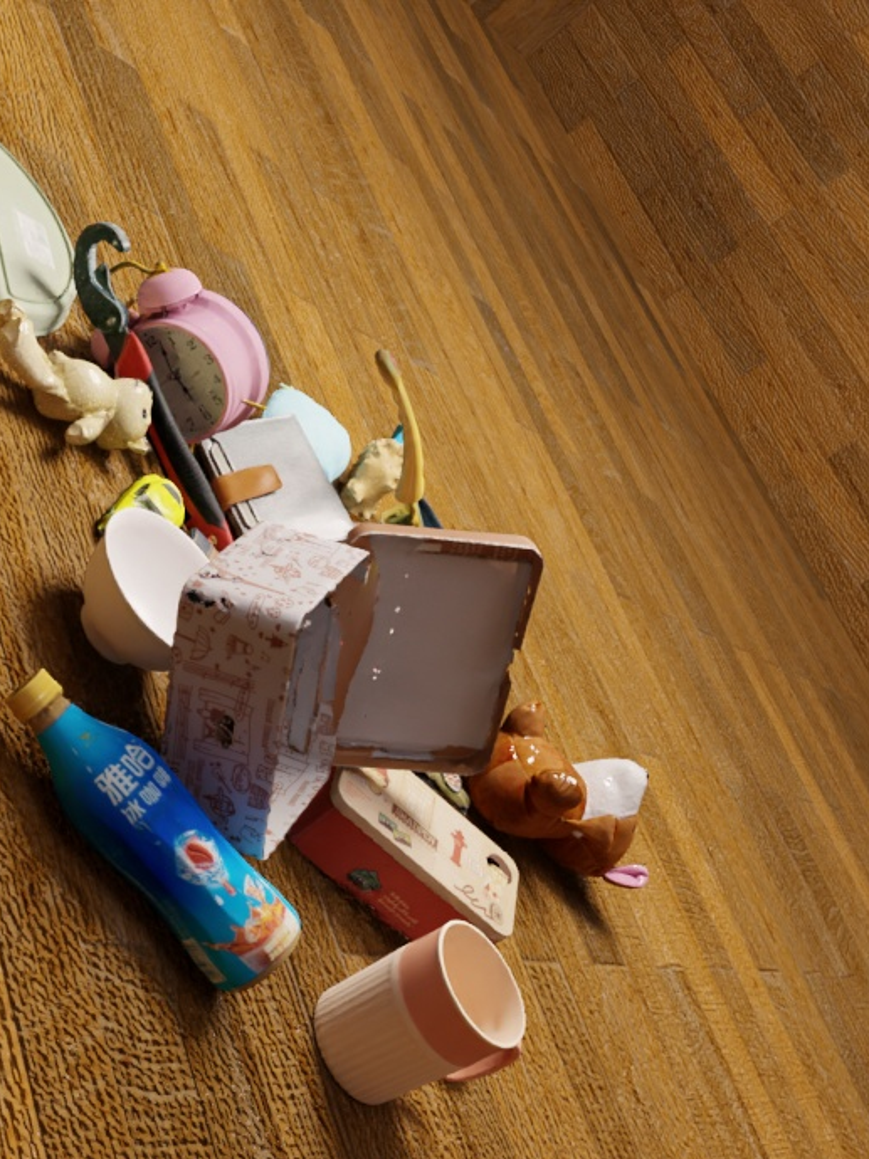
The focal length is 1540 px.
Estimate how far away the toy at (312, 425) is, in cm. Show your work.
Edge pixels: (272, 391), (348, 465)
Actual size across the view ~ 9.4 cm
Apparent size = sqrt((348 - 272)**2 + (465 - 391)**2) = 106 px
Depth = focal length * actual size / apparent size = 1540 * 9.4 / 106 = 136.6 cm
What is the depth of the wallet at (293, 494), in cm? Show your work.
Edge pixels: (268, 417), (322, 538)
Actual size across the view ~ 10.8 cm
Apparent size = sqrt((322 - 268)**2 + (538 - 417)**2) = 133 px
Depth = focal length * actual size / apparent size = 1540 * 10.8 / 133 = 125.1 cm
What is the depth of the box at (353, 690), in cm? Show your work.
Edge pixels: (167, 690), (506, 690)
Actual size across the view ~ 21.7 cm
Apparent size = 506 - 167 = 339 px
Depth = focal length * actual size / apparent size = 1540 * 21.7 / 339 = 98.6 cm
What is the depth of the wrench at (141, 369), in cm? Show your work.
Edge pixels: (99, 221), (213, 545)
Actual size across the view ~ 26.0 cm
Apparent size = sqrt((213 - 99)**2 + (545 - 221)**2) = 343 px
Depth = focal length * actual size / apparent size = 1540 * 26.0 / 343 = 116.7 cm
